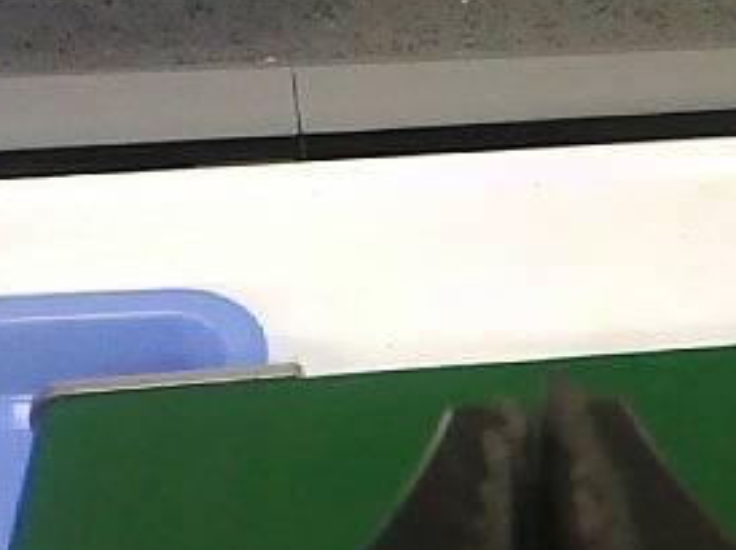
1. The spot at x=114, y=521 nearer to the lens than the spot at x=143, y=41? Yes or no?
Yes
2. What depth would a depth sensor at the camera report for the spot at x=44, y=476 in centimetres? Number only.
38.9
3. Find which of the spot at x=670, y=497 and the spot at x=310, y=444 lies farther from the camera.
spot at x=310, y=444
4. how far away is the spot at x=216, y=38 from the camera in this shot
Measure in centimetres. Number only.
53.4
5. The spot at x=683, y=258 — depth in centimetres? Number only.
51.4
